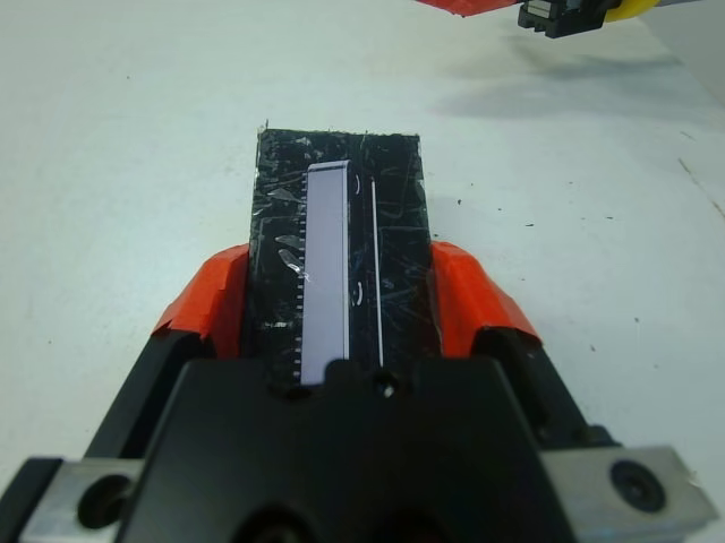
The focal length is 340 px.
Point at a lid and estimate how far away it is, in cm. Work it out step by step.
Position in the image: (341, 256)
Opposite edges: (250, 257), (431, 264)
Size in the image = √((431 - 250)² + (264 - 257)²) = 181 px
Physical size ≈ 5.9 cm
Distance from the camera = focal length · physical size / size in the image = 340 · 5.9 / 181 = 11.1 cm
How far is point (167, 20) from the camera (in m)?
0.250
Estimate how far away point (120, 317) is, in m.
0.130
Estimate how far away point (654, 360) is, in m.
0.115
